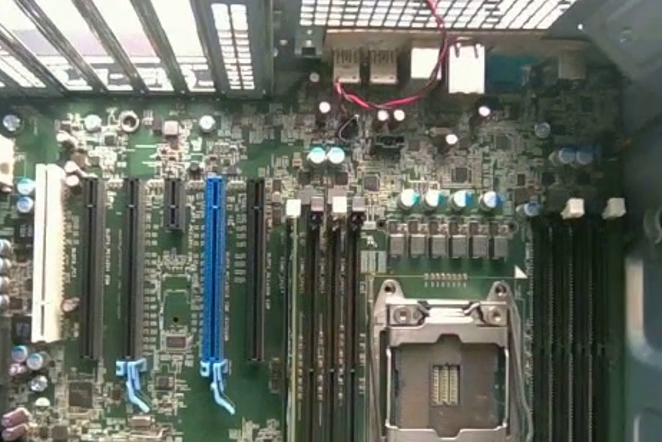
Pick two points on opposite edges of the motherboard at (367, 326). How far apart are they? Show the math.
Real size ≈ 30.5 cm
Endpoints: (12, 329), (618, 324)
Size in the image = √((618 − 12)² + (329 − 324)²) = 606 px
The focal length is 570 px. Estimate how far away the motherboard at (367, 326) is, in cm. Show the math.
Distance from the camera = focal length × real size ÷ size in the image = 570 × 30.5 ÷ 606 = 28.7 cm
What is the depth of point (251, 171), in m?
0.29
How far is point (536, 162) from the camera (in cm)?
28.7
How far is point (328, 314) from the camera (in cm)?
28.2
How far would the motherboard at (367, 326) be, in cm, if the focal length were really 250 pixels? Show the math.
Distance from the camera = focal length × real size ÷ size in the image = 250 × 30.5 ÷ 606 = 12.6 cm
